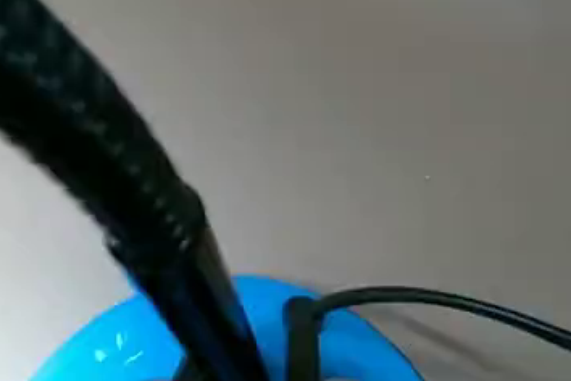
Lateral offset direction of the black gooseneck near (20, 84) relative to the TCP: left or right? left
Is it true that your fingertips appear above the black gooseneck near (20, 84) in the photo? no
